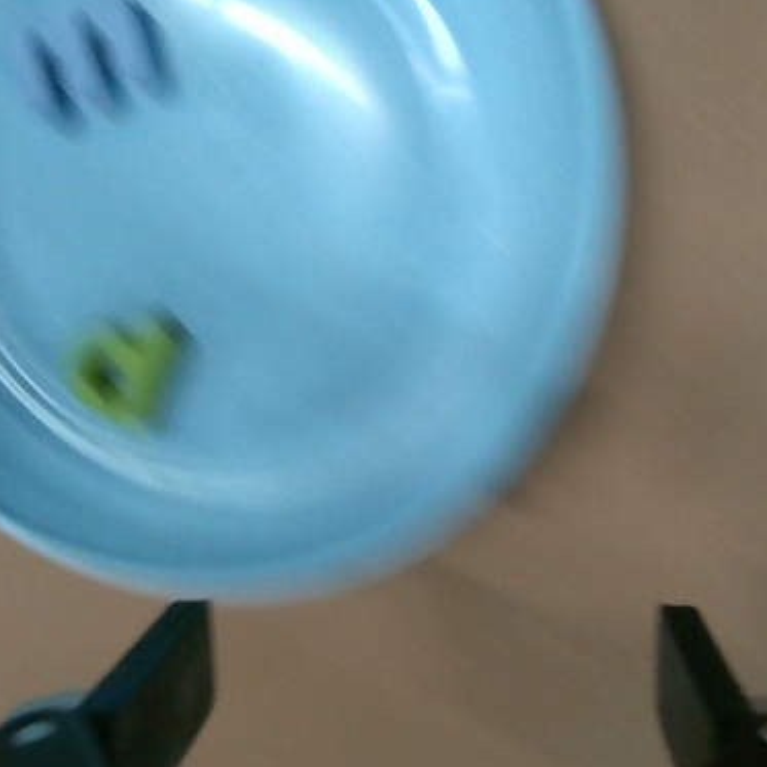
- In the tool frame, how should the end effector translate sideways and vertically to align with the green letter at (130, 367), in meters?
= 0.078 to the left, then 0.055 up
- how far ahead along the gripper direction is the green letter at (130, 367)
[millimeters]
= 38
